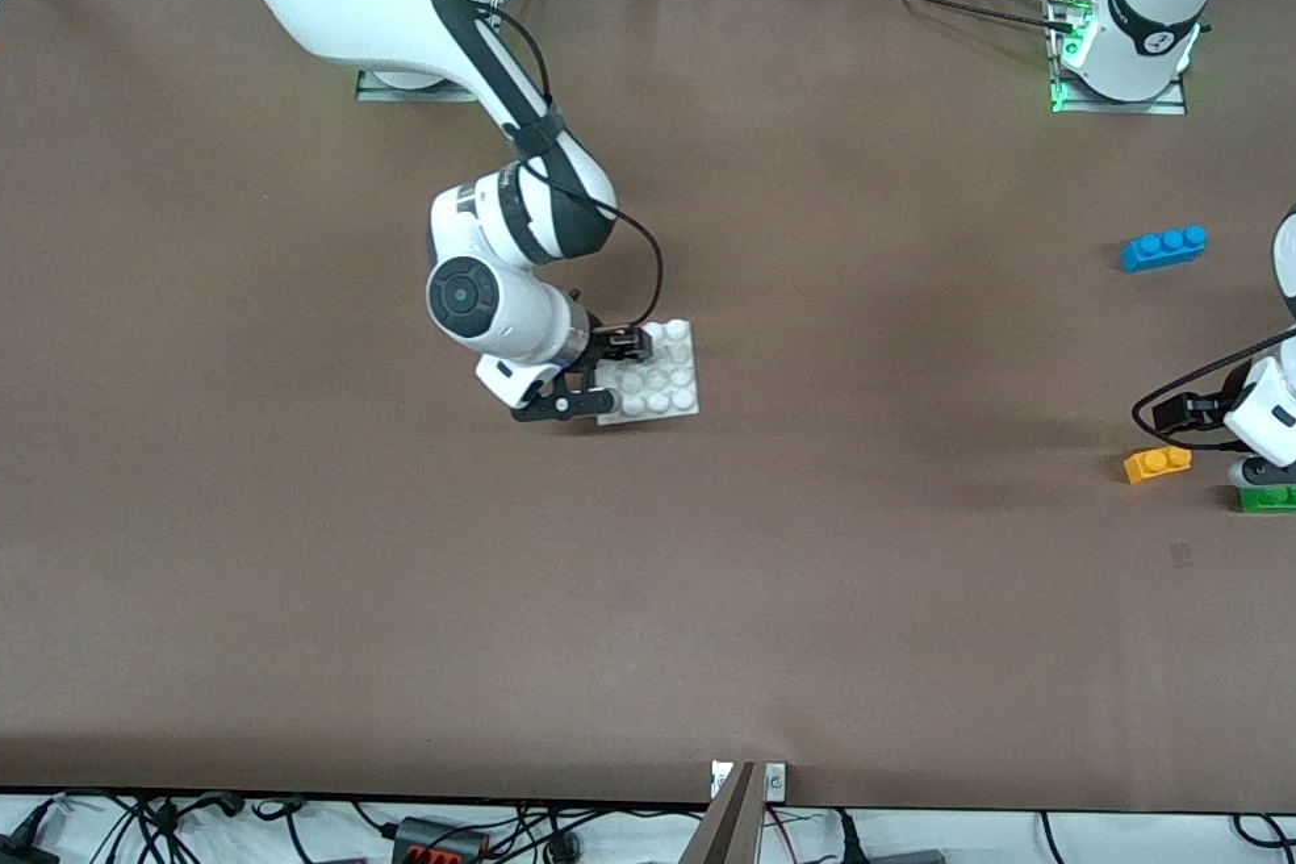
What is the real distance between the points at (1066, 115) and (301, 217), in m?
1.102
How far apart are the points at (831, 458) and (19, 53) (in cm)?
136.6
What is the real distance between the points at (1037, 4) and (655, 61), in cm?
59.3
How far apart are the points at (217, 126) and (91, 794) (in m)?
0.888
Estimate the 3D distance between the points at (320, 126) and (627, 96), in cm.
45.1
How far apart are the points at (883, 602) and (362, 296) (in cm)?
80.1
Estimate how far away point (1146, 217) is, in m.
1.191
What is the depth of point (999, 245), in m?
1.188
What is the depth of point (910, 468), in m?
1.086
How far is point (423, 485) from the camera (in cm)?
107.7
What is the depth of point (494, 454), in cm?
109.4
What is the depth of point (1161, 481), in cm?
107.5
